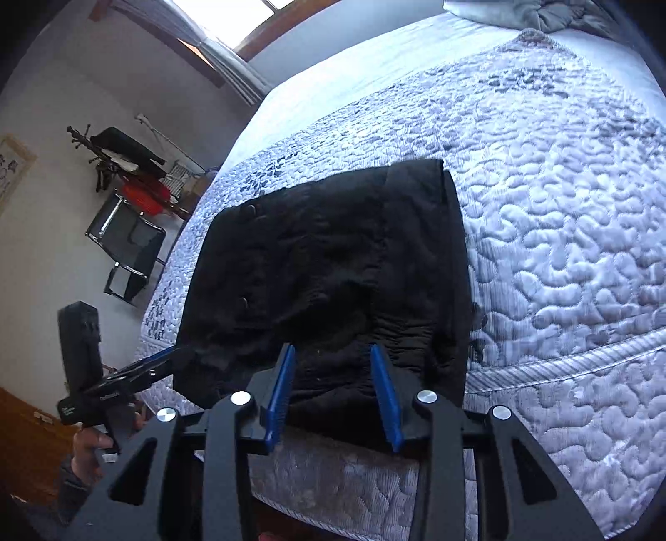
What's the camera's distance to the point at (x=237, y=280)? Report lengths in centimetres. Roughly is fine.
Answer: Around 22 centimetres
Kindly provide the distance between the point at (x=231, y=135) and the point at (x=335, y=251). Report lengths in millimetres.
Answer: Around 2625 millimetres
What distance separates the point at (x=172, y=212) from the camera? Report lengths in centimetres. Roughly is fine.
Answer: Around 191 centimetres
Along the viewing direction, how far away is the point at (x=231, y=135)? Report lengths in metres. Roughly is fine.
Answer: Around 2.10 metres
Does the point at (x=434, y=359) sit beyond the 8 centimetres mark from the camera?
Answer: Yes
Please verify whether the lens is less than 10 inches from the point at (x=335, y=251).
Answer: Yes
